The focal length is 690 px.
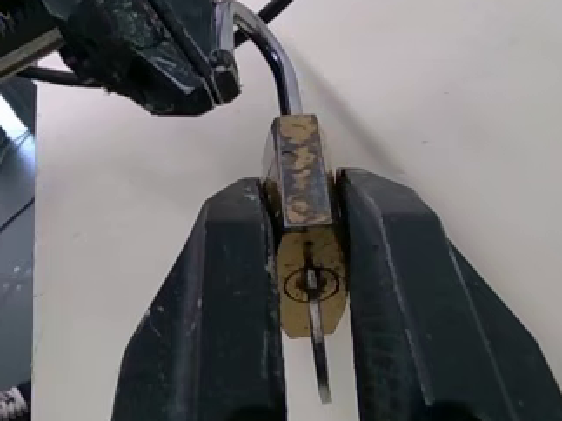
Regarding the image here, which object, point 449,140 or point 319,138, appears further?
point 449,140

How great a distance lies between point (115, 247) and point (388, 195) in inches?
9.61

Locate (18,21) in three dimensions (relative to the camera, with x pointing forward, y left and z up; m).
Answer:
(0.167, 0.067, 0.048)

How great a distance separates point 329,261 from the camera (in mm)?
94

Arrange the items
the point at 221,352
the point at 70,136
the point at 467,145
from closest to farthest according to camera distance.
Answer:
the point at 221,352 < the point at 467,145 < the point at 70,136

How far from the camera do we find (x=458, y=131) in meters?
0.276

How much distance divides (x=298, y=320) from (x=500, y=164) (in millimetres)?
174

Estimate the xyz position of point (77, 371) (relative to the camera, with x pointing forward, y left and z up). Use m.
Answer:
(0.277, 0.081, -0.064)

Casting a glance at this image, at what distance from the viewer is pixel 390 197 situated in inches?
3.39

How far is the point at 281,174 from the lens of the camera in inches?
3.78

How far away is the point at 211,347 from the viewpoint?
65 mm

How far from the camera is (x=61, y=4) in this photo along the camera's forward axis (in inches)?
5.27

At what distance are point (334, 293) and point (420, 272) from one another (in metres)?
0.027

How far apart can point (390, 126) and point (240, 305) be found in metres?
0.234

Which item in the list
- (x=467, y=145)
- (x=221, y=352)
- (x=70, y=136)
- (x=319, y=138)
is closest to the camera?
(x=221, y=352)

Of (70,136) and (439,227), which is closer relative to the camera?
(439,227)

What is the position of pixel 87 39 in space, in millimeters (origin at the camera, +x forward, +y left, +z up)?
(124, 36, 32)

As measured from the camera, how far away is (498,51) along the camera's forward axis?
297 millimetres

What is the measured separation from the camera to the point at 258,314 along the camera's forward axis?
2.67 inches

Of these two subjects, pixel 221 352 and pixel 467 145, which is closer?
pixel 221 352

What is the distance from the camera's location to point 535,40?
0.294 metres

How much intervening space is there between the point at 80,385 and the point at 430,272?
0.750 ft
